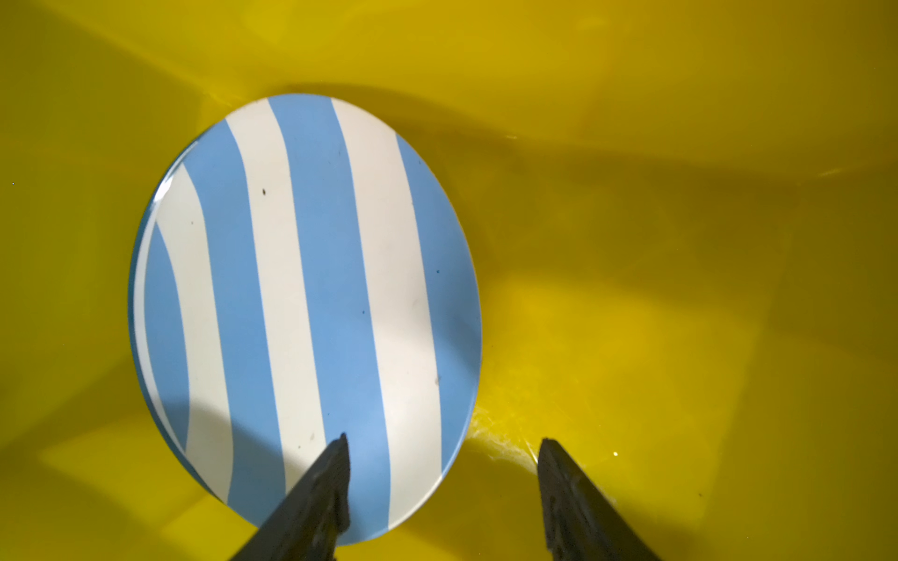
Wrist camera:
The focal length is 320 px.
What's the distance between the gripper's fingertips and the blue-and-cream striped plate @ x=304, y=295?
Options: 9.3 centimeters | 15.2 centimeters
9.3 centimeters

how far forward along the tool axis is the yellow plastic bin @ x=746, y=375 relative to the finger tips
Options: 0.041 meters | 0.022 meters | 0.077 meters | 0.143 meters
0.041 meters

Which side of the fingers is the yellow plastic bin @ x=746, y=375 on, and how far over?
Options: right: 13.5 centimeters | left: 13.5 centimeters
right: 13.5 centimeters

